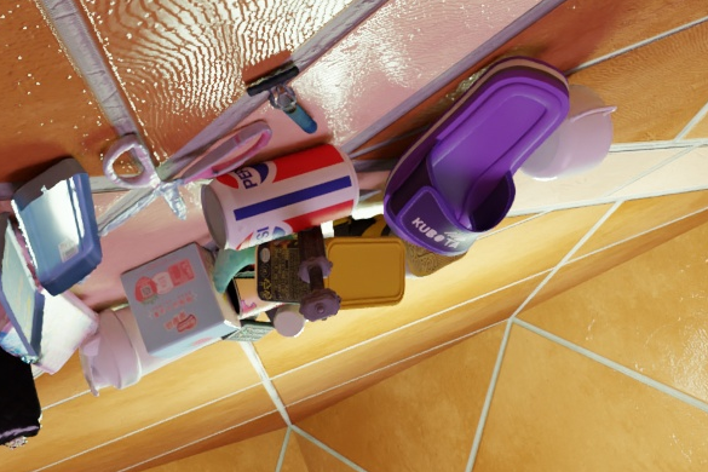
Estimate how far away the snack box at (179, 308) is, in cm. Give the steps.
Edge pixels: (157, 257), (198, 349)
Physical size parallel to the image plane ≈ 11.0 cm
Size in the image = √((198 − 157)² + (349 − 257)²) = 101 px
Focal length ≈ 1110 px
Distance from the camera = focal length × physical size / size in the image = 1110 × 11.0 / 101 = 120.9 cm
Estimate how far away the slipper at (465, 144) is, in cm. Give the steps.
Edge pixels: (560, 73), (401, 239)
Physical size parallel to the image plane ≈ 22.1 cm
Size in the image = √((560 − 401)² + (239 − 73)²) = 230 px
Distance from the camera = focal length × physical size / size in the image = 1110 × 22.1 / 230 = 106.7 cm
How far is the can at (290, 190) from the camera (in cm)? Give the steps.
Edge pixels: (205, 220), (356, 172)
Physical size parallel to the image plane ≈ 14.4 cm
Size in the image = √((356 − 205)² + (220 − 172)²) = 158 px
Distance from the camera = focal length × physical size / size in the image = 1110 × 14.4 / 158 = 101.2 cm
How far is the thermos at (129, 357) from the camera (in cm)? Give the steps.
Edge pixels: (128, 306), (93, 393)
Physical size parallel to the image plane ≈ 11.3 cm
Size in the image = √((128 − 93)² + (393 − 306)²) = 94 px
Distance from the camera = focal length × physical size / size in the image = 1110 × 11.3 / 94 = 133.4 cm
